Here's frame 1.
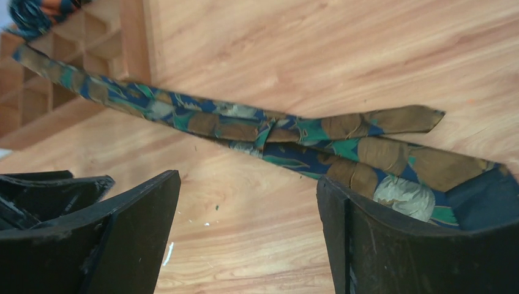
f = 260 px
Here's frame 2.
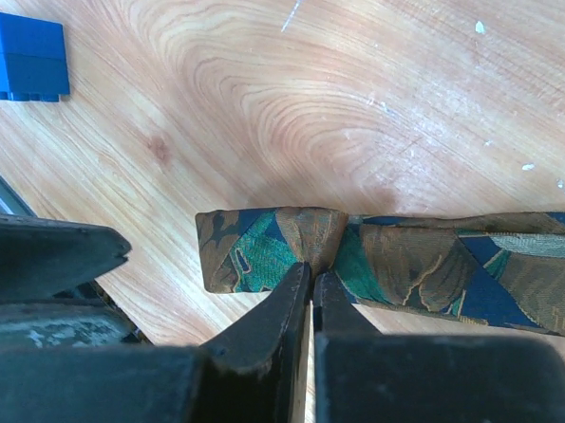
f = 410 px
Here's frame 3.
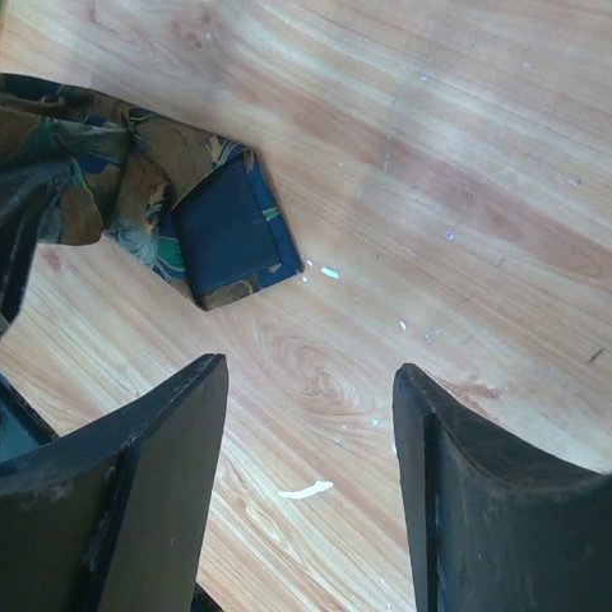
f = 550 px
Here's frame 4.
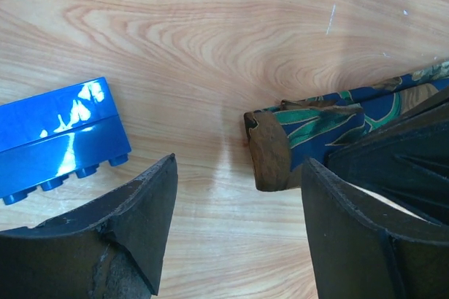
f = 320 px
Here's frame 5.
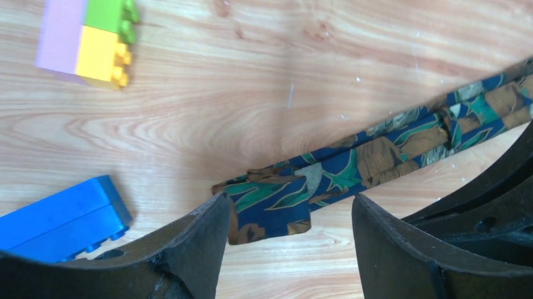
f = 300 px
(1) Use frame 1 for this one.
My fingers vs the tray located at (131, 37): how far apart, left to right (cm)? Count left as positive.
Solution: +19.3
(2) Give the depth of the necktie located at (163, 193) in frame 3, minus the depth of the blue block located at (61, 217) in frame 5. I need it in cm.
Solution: 7.9
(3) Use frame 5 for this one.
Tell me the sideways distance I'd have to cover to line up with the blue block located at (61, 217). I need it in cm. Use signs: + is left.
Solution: +14.3
